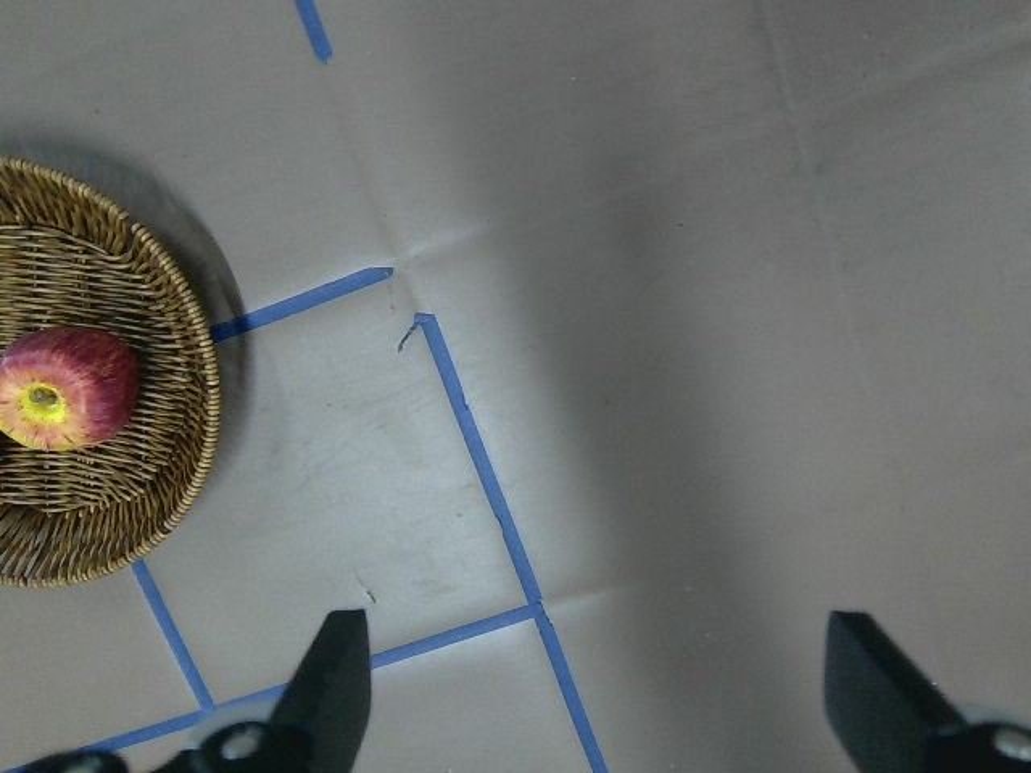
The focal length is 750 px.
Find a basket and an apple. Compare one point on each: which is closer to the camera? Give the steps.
Basket: pixel (161, 485), depth ≈ 45.7 cm
Apple: pixel (65, 388), depth ≈ 39.3 cm
Compare the depths: 39.3 < 45.7
Answer: apple
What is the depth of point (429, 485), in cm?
47.0
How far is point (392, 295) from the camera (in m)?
0.444
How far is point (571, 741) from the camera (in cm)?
50.7
